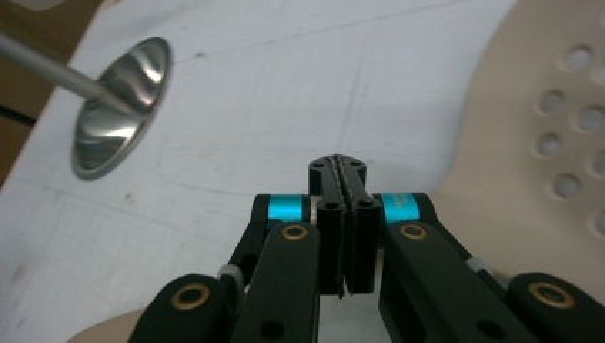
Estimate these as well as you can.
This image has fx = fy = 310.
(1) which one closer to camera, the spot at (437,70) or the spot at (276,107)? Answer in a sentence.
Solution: It looks like the spot at (437,70) is nearer.
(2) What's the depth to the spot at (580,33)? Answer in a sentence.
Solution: It's about 8.6 cm away.
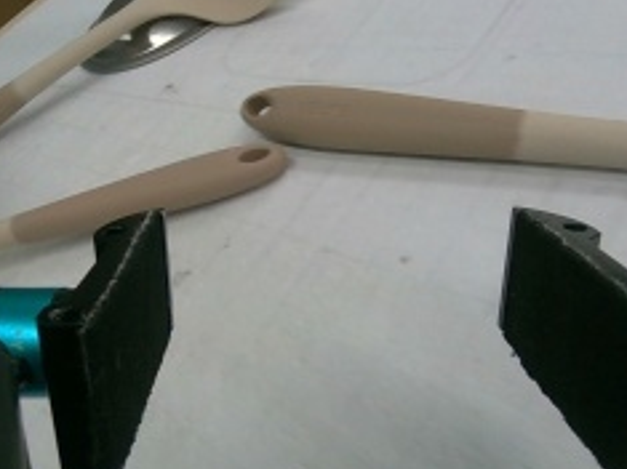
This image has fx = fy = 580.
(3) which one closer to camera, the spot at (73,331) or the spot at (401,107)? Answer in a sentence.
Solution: It looks like the spot at (73,331) is nearer.
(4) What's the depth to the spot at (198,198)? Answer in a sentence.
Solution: It's about 22.8 cm away.
